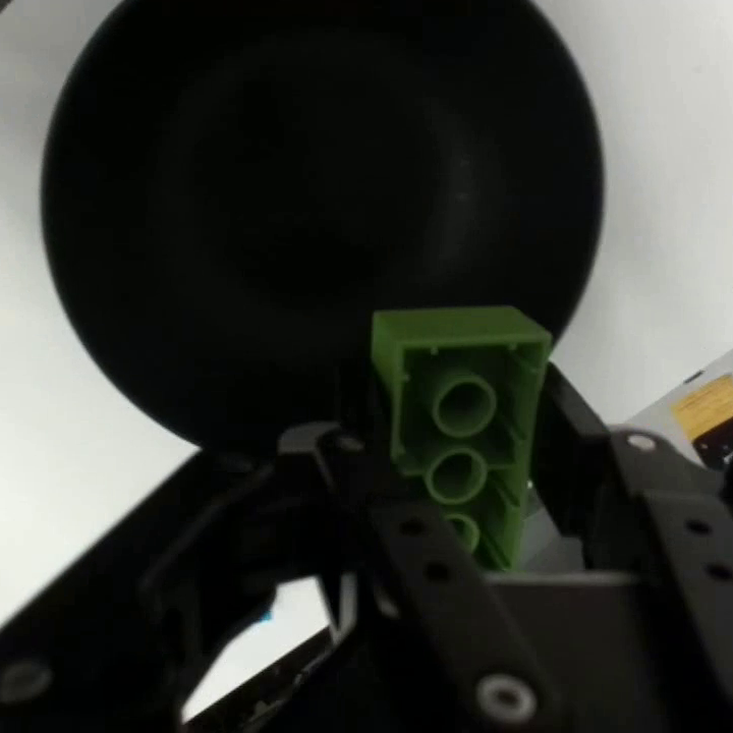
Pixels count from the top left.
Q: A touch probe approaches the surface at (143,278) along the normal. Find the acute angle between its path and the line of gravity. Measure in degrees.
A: 64°
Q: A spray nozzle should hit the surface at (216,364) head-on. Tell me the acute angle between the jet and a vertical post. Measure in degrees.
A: 66°
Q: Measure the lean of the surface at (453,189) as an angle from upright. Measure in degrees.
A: 72°
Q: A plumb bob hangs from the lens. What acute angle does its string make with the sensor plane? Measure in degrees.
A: 60°
